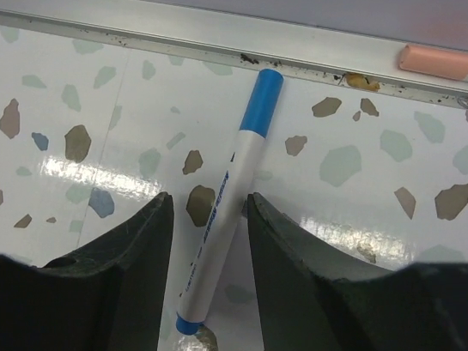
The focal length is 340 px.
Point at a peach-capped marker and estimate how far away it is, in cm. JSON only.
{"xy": [452, 64], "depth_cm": 16.1}
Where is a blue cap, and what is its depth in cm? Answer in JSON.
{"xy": [261, 106], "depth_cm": 15.2}
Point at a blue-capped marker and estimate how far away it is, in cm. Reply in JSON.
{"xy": [225, 214], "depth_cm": 15.2}
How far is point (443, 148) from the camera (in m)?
0.149
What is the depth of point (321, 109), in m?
0.158
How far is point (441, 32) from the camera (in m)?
0.160
